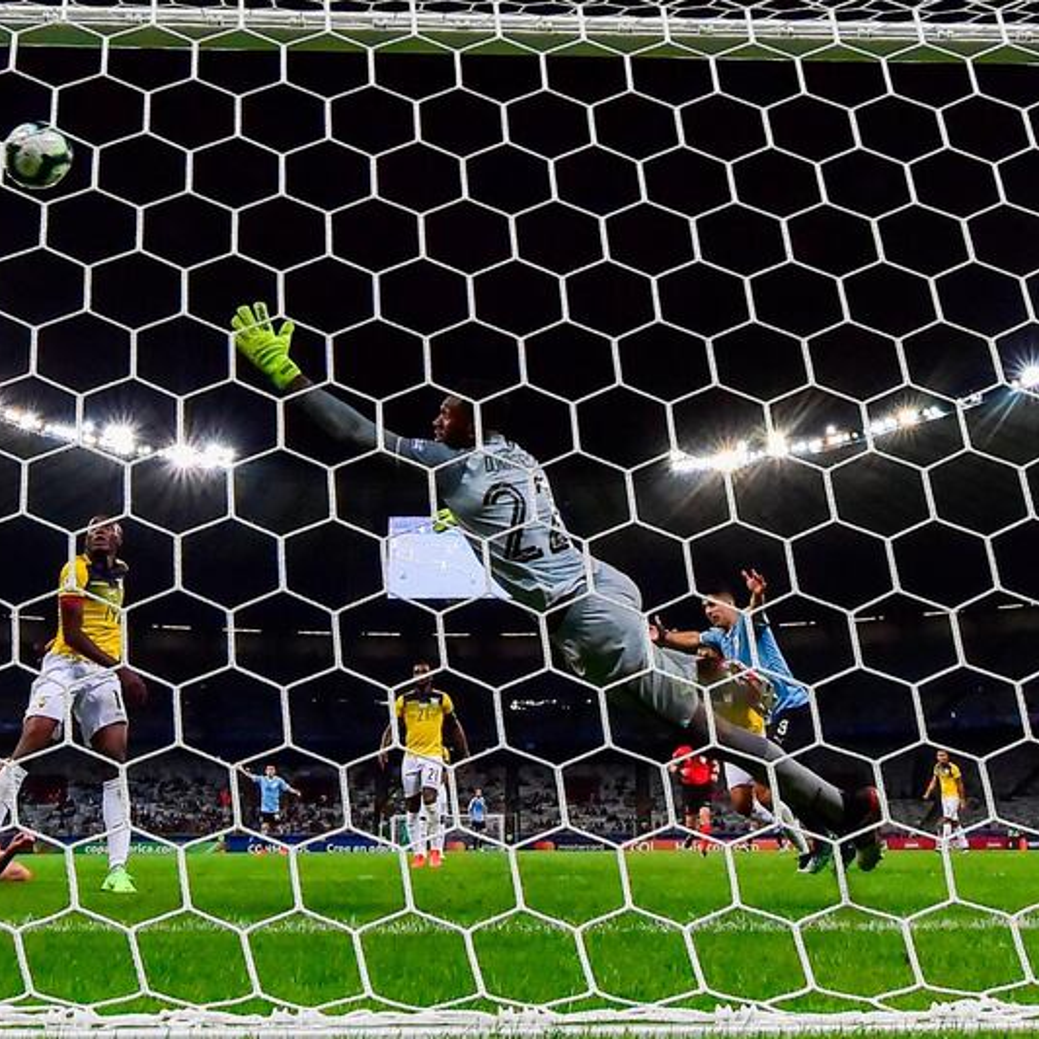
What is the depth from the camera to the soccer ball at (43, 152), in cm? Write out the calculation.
Edge pixels: (3, 156), (74, 156)
Real size parallel to the image plane ≈ 23.0 cm
Size in pixels = 74 − 3 = 71 px
Focal length ≈ 1150 px
Depth = focal length × real size / size in pixels = 1150 × 23.0 / 71 = 372.5 cm
